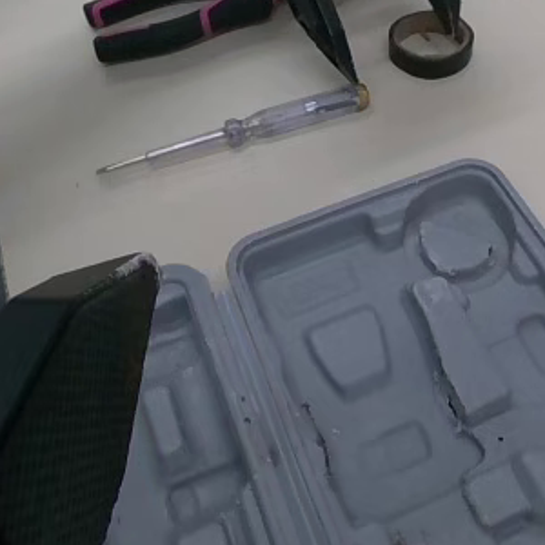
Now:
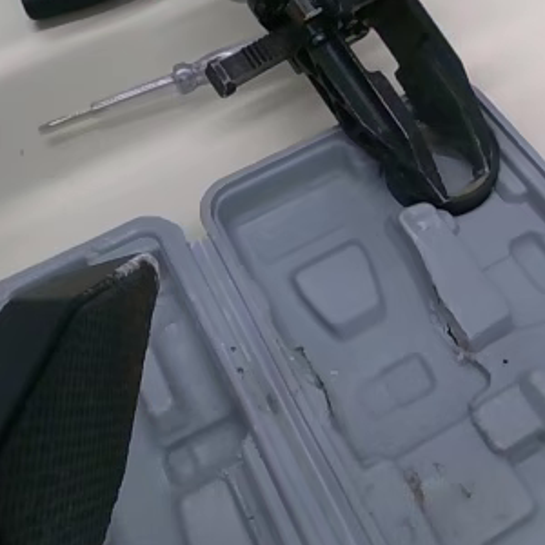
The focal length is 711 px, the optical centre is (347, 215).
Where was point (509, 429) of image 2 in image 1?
[497, 506]
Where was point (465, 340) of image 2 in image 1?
[464, 414]
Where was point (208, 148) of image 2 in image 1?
[241, 201]
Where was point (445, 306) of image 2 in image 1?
[448, 378]
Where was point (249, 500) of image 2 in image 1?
out of view
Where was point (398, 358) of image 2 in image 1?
[399, 424]
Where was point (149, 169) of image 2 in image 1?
[185, 216]
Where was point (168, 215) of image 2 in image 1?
[196, 265]
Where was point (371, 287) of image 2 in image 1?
[380, 352]
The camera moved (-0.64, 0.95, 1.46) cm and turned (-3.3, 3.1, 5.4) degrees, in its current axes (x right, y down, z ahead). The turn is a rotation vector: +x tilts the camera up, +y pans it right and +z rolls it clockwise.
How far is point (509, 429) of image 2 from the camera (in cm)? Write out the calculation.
Match in image 1: (497, 506)
Lens distortion: small
With the camera's turn undone = (497, 506) rotated by (3.3, -3.1, -5.4) degrees = (478, 443)
Parallax in x = 478 - 509 = -31 px
Pixels from centre = 478 - 347 = 131 px
Depth = (focal length · move right - pixels from centre · move ahead) / parallax = (711 · (-0.64) - 131 · 1.46) / (-31) = (-455.04 - 191.26) / (-31) = -646.3 / (-31) = 20.8 cm
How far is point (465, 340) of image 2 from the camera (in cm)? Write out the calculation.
Match in image 1: (464, 414)
Lens distortion: small
With the camera's turn undone = (464, 414) rotated by (3.3, -3.1, -5.4) degrees = (439, 359)
Parallax in x = 439 - 465 = -26 px
Pixels from centre = 439 - 347 = 92 px
Depth = (focal length · move right - pixels from centre · move ahead) / parallax = (711 · (-0.64) - 92 · 1.46) / (-26) = (-455.04 - 134.32) / (-26) = -589.36 / (-26) = 22.7 cm
